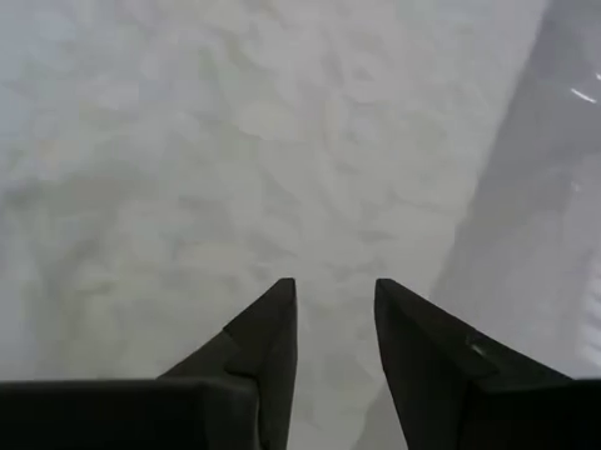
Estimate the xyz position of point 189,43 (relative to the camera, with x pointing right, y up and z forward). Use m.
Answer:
(-0.043, 0.070, 0.156)

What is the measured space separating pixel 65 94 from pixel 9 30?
0.03 m

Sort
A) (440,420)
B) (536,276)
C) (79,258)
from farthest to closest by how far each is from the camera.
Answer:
(536,276) > (79,258) > (440,420)

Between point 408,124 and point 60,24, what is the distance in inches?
5.53

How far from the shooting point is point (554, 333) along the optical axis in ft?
0.60

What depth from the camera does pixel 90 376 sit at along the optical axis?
4.92 inches

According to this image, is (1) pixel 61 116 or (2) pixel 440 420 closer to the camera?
(2) pixel 440 420

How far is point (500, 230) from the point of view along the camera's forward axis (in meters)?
0.18

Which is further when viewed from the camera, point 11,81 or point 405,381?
point 11,81

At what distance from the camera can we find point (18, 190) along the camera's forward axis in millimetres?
129

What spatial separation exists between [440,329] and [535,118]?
6.86 inches

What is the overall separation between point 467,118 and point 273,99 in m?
0.09

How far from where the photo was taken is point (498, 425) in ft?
0.17

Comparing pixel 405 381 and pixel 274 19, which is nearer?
pixel 405 381

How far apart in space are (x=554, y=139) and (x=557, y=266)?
0.213 feet

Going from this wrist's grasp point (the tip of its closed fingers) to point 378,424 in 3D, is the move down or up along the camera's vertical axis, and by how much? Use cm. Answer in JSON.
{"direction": "down", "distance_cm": 5.5}

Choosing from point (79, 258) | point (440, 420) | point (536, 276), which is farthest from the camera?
point (536, 276)

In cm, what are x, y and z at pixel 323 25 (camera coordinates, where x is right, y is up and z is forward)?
(1.0, 8.7, 17.6)

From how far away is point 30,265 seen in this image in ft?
0.41

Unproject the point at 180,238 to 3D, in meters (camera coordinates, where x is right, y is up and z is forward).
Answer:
(-0.042, -0.005, 0.141)

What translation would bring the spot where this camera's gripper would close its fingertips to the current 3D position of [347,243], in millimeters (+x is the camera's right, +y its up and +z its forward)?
(9, 13, 50)

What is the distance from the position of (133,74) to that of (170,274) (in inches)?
2.93

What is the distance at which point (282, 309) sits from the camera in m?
0.09

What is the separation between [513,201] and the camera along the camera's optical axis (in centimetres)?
18.9

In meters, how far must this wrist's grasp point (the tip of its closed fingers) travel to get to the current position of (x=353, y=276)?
0.05

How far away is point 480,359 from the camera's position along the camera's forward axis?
0.207ft

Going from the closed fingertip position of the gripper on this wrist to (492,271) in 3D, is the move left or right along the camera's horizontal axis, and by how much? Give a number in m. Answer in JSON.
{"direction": "right", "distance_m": 0.076}
